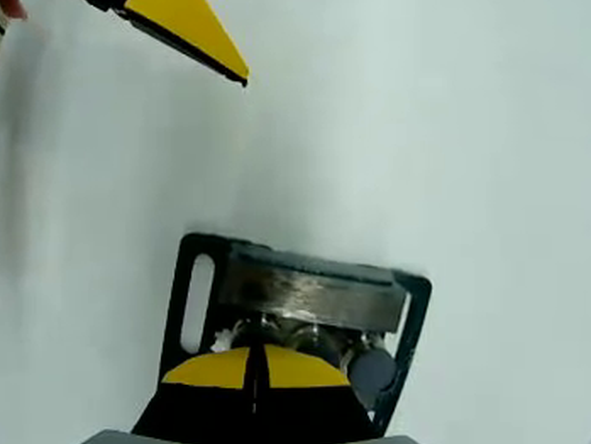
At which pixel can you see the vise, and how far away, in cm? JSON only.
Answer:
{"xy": [195, 294], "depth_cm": 18.4}

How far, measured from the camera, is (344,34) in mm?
186

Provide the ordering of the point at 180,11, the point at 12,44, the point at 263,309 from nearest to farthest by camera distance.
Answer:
the point at 180,11, the point at 263,309, the point at 12,44

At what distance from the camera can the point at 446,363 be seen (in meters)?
0.195

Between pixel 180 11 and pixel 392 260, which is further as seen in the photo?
pixel 392 260

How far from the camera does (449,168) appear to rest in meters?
0.191

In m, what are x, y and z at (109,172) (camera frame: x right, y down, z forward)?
(-0.105, -0.027, 0.182)

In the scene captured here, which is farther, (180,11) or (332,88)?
(332,88)

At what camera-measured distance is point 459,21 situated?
0.620ft

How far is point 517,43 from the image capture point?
0.192 m

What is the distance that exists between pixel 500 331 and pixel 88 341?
0.254 m

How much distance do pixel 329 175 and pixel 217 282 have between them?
8.1 centimetres

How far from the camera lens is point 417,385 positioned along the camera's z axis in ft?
0.638

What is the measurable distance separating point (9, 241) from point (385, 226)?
9.16 inches

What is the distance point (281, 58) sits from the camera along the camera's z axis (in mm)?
185

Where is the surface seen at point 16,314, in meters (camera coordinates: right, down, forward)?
(-0.181, 0.069, 0.181)

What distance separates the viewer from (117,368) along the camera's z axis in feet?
0.608

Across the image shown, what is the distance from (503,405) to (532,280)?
0.090 metres
